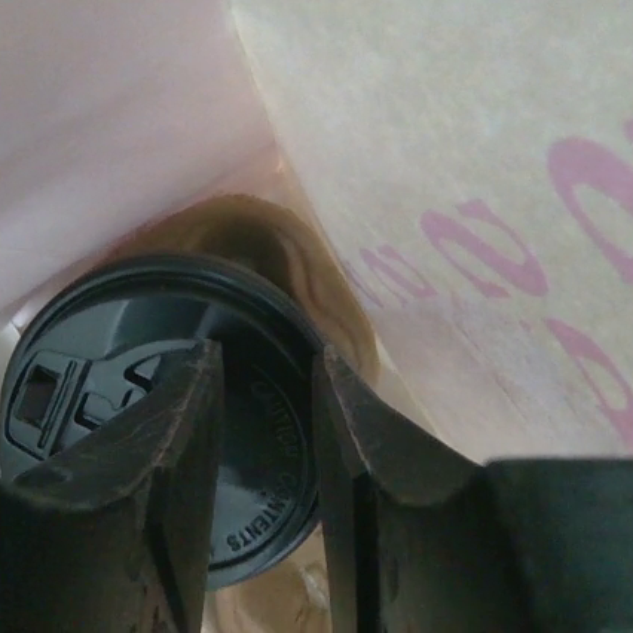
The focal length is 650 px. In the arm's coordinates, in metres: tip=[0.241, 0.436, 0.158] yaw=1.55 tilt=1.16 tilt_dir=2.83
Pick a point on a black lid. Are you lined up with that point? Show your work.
Black lid: at (144, 306)
Spot straight below the gripper: (265, 362)
Error right in the image ≈ -0.022 m
Error up in the image ≈ 0.014 m
Image right, in the arm's axes = (cos(yaw), sin(yaw)) = (cos(1.55), sin(1.55)) = (0.021, 1.000)
Image up, in the arm's axes = (-sin(yaw), cos(yaw)) = (-1.000, 0.021)
Move = error right × image right + error up × image up = -0.022 × (0.021, 1.000) + 0.014 × (-1.000, 0.021) = (-0.014, -0.022) m
Target = tip + move = (0.241, 0.436) + (-0.014, -0.022) = (0.227, 0.414) m
Distance to move = √((-0.014)² + (-0.022)²) = 0.026 m
Lined up (within 0.02 m)? 0.026 ≥ 0.02, so no
